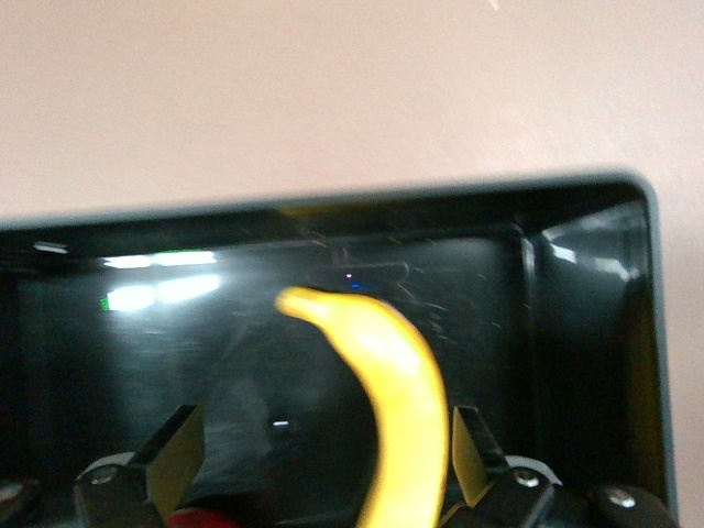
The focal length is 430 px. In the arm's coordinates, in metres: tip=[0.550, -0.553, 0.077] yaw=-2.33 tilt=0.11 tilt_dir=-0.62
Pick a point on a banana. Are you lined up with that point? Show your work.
Banana: at (391, 385)
Spot straight below the gripper: (340, 379)
Offset right in the picture ≈ 0.026 m
Offset up in the picture ≈ 0.007 m
Picture right, in the arm's axes = (cos(yaw), sin(yaw)) = (cos(-2.33), sin(-2.33)) = (-0.688, -0.725)
Picture up, in the arm's axes = (-sin(yaw), cos(yaw)) = (0.725, -0.688)
Move = offset right × picture right + offset up × picture up = 0.026 × (-0.688, -0.725) + 0.007 × (0.725, -0.688) = (-0.013, -0.024) m
Target = tip + move = (0.550, -0.553) + (-0.013, -0.024) = (0.537, -0.577) m
Distance to move = √((-0.013)² + (-0.024)²) = 0.027 m
Lined up (within 0.02 m)? 0.027 ≥ 0.02, so no
